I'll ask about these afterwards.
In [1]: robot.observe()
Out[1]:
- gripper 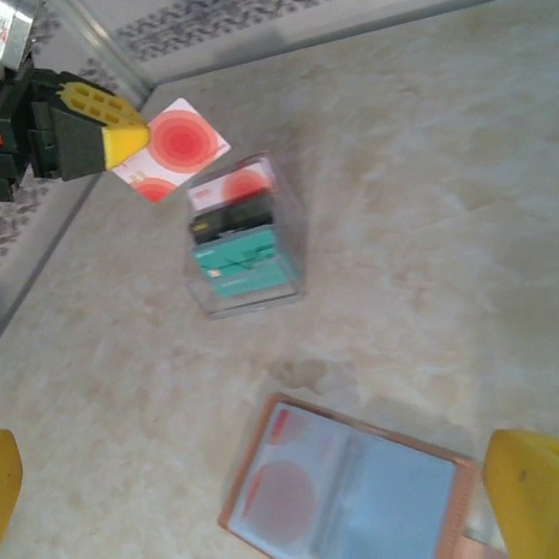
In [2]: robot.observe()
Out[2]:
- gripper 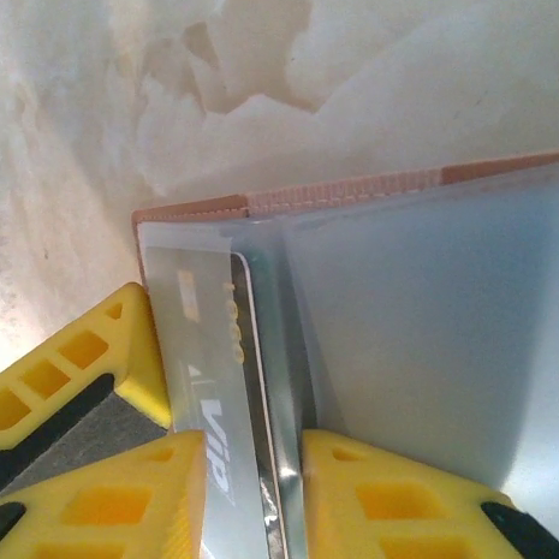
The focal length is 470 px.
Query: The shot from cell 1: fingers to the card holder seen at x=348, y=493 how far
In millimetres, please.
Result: 246
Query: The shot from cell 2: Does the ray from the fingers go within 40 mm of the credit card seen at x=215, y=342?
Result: Yes
